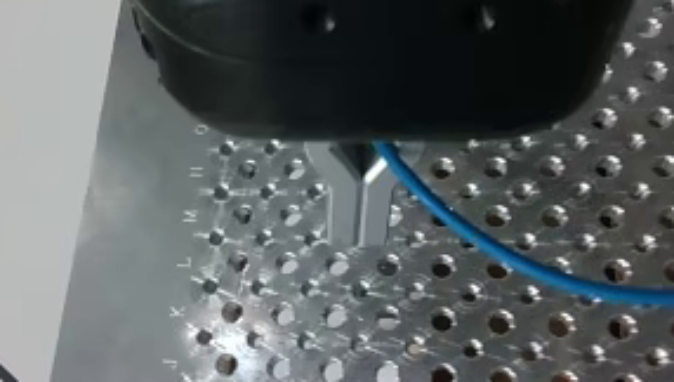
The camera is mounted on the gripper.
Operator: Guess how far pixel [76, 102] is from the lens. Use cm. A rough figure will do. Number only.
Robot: 34
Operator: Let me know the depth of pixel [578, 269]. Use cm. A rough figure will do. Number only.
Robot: 27
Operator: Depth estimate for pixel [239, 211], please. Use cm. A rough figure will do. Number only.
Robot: 30
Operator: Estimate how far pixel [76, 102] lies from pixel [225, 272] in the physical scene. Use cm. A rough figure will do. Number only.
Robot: 12
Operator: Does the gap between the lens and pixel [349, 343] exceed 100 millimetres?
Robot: Yes.
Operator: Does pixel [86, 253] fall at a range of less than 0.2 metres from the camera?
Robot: No.
